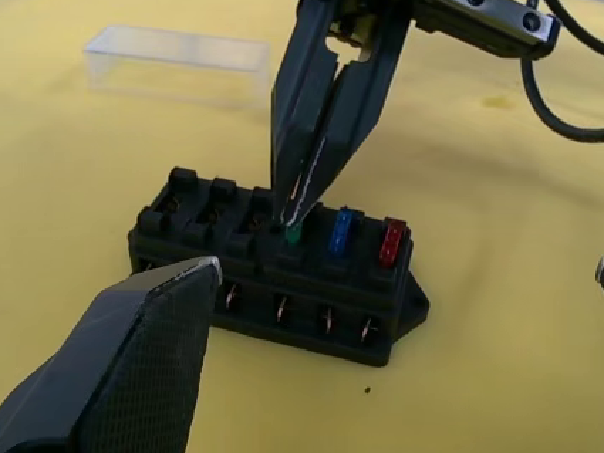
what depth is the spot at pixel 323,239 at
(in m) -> ~0.187 metres
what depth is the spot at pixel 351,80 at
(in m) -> ~0.173 metres
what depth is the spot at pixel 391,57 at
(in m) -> ~0.177 metres
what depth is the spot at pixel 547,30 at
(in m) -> ~0.174 metres
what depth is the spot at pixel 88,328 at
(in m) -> ~0.071 metres
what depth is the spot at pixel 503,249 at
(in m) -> ~0.226 metres
